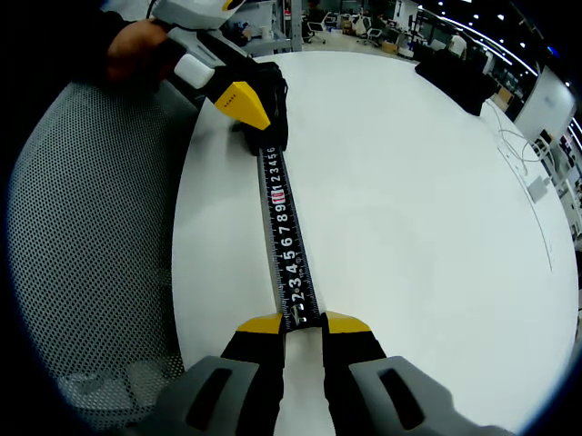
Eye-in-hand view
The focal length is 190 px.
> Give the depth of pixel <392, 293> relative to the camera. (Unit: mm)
around 129 millimeters
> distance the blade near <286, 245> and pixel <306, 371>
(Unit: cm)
around 9.6 centimeters
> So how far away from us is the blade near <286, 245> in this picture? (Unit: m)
around 0.139 meters
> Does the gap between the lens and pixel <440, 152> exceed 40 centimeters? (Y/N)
N
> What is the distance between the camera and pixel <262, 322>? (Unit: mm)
around 90 millimeters
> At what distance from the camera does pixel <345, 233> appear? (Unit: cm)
around 15.1 centimeters
